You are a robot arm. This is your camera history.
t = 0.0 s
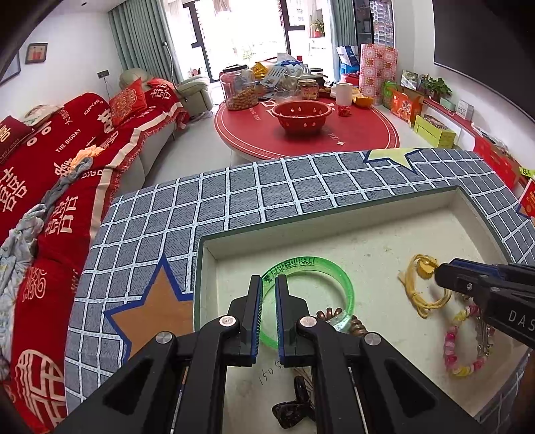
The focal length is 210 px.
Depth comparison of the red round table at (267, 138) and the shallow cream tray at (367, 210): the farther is the red round table.
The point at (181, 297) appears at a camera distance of 16.8 centimetres.
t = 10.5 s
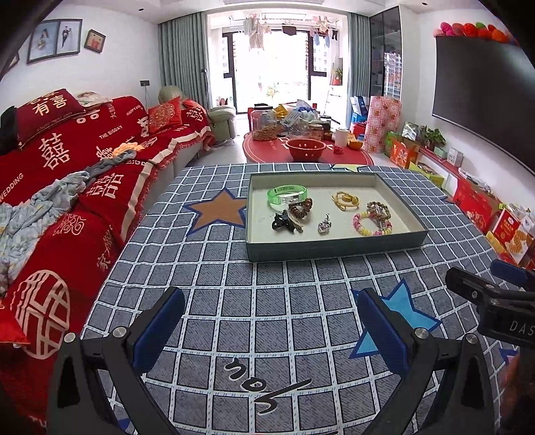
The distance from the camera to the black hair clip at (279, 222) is 31.6 centimetres.
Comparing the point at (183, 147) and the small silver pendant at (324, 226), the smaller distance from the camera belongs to the small silver pendant at (324, 226).
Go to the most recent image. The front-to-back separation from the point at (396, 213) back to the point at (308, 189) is 6.6 centimetres.
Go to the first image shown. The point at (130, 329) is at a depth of 14.9 centimetres.
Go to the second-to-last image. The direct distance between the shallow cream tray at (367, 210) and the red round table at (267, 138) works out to 49.3 centimetres.
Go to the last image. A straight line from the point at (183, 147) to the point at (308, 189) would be 145.0 centimetres long.
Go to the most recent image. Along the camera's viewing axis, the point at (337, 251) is 27.0 centimetres out.
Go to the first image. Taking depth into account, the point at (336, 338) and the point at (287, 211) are 16.2 centimetres apart.
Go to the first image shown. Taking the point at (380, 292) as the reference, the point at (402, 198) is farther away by 2.3 centimetres.
